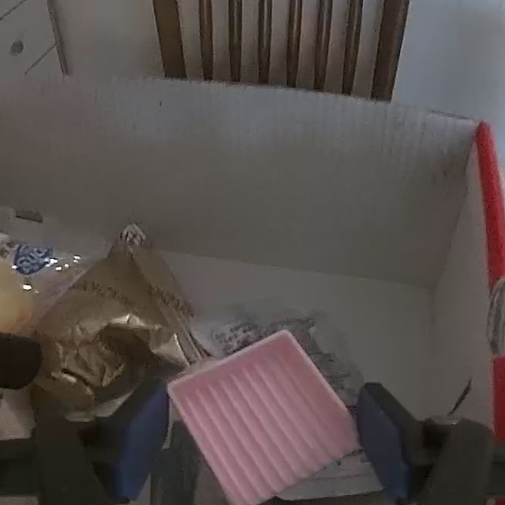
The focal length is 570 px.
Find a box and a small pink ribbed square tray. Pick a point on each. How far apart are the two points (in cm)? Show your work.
Box: pixel (364, 212), depth ~ 26.6 cm
Small pink ribbed square tray: pixel (263, 415), depth ~ 14.5 cm
Offset in the image plane ~ 7.9 cm
Depth offset = 26.6 - 14.5 = 12.1 cm
Straight-line distance = sqrt(offset in the image plane**2 + depth offset**2) = sqrt(7.9**2 + 12.1**2) = 14.5 cm
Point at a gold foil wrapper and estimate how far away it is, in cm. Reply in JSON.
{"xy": [118, 326], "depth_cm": 23.0}
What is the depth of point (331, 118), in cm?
23.4
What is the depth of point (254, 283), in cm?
29.9
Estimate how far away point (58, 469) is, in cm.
7.5
